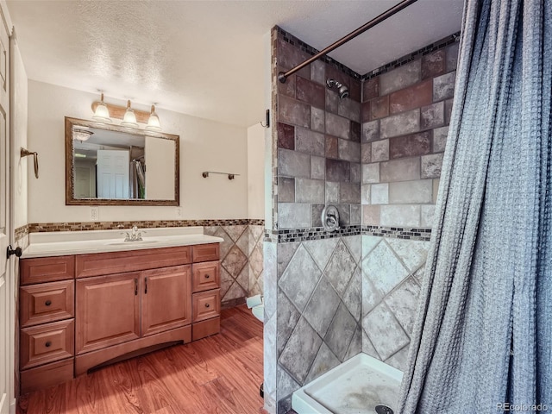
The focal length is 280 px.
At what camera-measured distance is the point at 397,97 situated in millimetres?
1854

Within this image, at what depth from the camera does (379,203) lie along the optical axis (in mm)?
1935

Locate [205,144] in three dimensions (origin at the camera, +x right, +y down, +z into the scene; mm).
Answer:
(-776, -690, 3080)

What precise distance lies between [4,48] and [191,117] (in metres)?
1.72

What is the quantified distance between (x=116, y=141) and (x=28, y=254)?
1.19 meters

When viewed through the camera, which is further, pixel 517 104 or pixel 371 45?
pixel 371 45

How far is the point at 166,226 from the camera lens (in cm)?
279

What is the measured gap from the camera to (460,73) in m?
0.98

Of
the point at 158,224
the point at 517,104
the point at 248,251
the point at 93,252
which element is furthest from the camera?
the point at 248,251

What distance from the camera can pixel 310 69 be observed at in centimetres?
169

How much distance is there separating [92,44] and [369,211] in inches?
81.4

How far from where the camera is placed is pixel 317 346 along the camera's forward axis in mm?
1704

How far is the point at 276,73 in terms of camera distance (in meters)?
1.54

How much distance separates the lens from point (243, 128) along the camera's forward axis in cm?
339

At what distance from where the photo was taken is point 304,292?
1.63 m

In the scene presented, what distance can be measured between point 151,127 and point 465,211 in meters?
2.61

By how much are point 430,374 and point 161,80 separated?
2429 mm

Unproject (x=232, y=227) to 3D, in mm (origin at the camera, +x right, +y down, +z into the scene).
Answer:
(-512, 238, 3279)

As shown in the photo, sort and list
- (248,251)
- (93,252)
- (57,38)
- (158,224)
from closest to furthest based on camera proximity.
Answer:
(57,38) → (93,252) → (158,224) → (248,251)

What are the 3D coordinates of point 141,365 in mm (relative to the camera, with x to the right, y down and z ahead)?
(-990, 1161, 2047)

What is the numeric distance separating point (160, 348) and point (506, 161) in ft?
8.27

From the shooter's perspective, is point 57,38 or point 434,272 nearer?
point 434,272
